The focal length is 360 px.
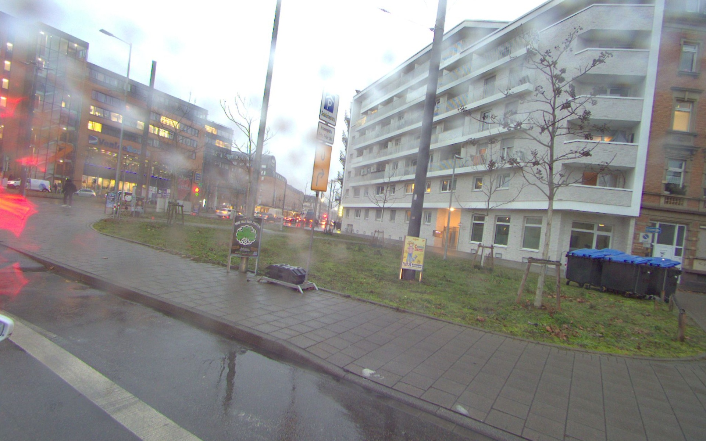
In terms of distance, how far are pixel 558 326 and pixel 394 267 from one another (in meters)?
6.48

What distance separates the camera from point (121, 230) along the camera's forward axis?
13656 millimetres

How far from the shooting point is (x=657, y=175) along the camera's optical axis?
2267 centimetres

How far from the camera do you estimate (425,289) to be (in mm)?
9301

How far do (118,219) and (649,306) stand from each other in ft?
74.0

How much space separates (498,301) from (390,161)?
38.8 m

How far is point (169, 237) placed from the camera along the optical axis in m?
13.4

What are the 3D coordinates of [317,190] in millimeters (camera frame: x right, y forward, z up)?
(-729, 7062, 746)

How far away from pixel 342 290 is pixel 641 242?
22098mm

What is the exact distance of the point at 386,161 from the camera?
153ft

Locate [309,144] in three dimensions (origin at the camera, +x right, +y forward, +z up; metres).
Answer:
(-0.87, 6.99, 1.60)

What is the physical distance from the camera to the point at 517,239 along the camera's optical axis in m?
27.4

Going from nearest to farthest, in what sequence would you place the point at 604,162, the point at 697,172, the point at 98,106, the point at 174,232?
the point at 604,162 < the point at 174,232 < the point at 697,172 < the point at 98,106

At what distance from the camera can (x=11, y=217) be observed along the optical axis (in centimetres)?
1363

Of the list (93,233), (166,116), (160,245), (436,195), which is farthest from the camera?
(436,195)

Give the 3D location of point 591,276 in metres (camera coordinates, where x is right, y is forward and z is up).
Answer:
(8.94, 13.69, -1.68)

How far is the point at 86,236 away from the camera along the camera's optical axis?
11.0 metres

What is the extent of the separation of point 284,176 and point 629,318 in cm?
860

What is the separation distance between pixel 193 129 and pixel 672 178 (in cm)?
2850

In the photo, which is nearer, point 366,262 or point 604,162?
point 604,162

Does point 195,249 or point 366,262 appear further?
point 366,262

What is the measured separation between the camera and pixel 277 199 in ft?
22.9

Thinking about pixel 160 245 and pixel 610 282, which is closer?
pixel 160 245
